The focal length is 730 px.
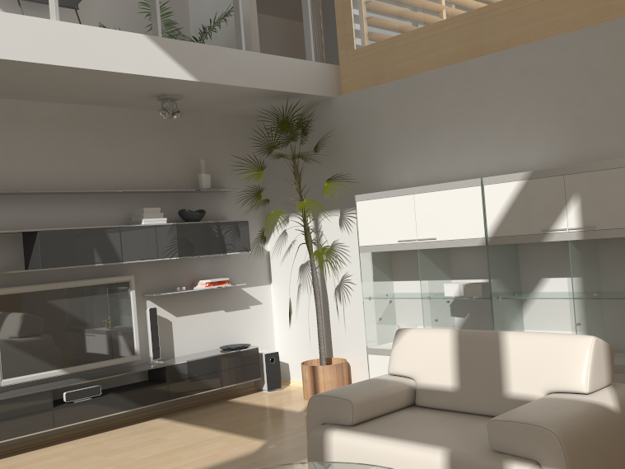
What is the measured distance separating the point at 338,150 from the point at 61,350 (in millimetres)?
2932

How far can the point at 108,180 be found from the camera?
20.5ft

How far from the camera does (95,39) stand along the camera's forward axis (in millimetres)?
5036

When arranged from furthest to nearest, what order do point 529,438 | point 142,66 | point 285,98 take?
point 285,98, point 142,66, point 529,438

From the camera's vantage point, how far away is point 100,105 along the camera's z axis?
6.23m

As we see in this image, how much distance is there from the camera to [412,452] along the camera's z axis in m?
3.36

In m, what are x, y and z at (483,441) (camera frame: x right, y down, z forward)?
(0.79, 0.95, 3.36)

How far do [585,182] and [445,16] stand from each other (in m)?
2.02

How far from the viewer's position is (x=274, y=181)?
24.0 ft

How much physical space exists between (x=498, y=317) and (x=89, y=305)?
128 inches

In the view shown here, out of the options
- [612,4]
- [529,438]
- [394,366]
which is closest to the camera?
[529,438]

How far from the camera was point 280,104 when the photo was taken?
22.3 feet

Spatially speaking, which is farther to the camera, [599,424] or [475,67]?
[475,67]

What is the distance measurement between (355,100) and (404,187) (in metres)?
0.95

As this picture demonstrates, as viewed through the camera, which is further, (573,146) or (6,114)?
(6,114)

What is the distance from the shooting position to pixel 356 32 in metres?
6.57

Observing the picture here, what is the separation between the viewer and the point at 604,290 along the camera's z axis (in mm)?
4950

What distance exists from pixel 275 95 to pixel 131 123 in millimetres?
1297

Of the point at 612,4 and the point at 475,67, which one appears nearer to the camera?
the point at 612,4

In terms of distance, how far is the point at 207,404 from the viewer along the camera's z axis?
21.9 feet

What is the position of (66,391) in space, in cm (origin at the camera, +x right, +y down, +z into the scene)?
(-198, 126, 587)

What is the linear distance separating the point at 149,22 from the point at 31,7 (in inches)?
84.8

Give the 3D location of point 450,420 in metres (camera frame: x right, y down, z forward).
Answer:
(0.71, 0.96, 3.76)
